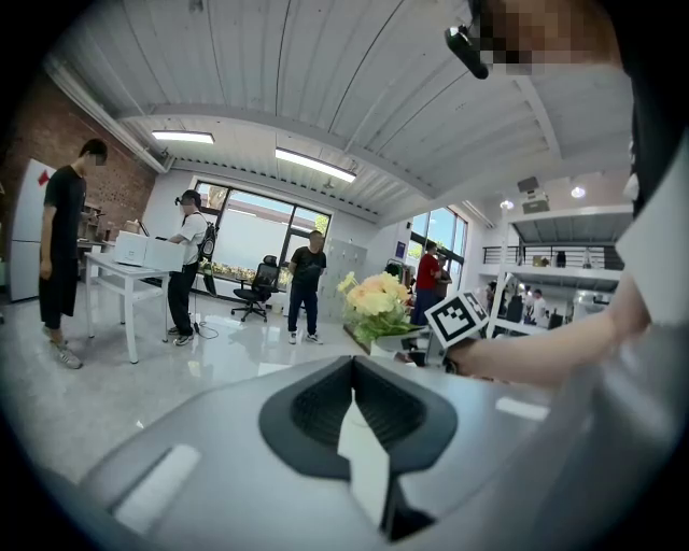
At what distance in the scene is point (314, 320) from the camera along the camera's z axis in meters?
2.289

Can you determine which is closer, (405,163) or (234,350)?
(234,350)

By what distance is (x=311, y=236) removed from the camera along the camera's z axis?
2110 mm

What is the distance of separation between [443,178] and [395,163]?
0.778m

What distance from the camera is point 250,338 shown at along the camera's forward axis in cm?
194.5

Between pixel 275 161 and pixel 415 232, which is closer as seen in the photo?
pixel 275 161

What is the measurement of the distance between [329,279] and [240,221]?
2537 mm

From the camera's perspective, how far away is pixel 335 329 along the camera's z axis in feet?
10.121

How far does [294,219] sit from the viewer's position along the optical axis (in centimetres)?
372.6

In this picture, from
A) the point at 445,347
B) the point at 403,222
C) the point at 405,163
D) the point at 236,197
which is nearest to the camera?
the point at 445,347

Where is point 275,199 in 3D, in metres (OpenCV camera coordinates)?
(-1.766, -1.857, 3.528)

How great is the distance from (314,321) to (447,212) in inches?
228.97

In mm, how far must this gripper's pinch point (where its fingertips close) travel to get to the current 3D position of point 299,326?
3002

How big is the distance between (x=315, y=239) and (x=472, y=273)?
6.262 m

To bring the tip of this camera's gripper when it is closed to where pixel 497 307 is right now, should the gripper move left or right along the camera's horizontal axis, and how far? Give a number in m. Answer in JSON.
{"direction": "right", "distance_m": 1.142}

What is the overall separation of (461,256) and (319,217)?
17.388 ft

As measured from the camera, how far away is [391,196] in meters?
3.069

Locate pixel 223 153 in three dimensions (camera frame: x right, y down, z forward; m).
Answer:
(-2.398, -2.369, 2.215)

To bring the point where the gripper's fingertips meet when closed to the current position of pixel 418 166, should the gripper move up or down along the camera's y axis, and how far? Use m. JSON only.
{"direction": "up", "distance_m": 1.658}

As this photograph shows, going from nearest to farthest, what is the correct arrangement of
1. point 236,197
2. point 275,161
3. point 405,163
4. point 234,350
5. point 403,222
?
point 234,350, point 405,163, point 275,161, point 236,197, point 403,222

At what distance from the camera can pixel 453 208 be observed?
5.081m

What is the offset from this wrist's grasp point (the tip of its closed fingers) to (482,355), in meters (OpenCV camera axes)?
(0.200, 0.070, 0.083)

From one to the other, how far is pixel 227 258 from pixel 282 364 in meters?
2.941

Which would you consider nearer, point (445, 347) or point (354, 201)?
point (445, 347)

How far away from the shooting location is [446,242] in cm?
516.2

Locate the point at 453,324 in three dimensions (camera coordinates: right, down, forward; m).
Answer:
(0.157, 0.072, 0.212)

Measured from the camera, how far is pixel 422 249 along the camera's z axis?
15.914ft
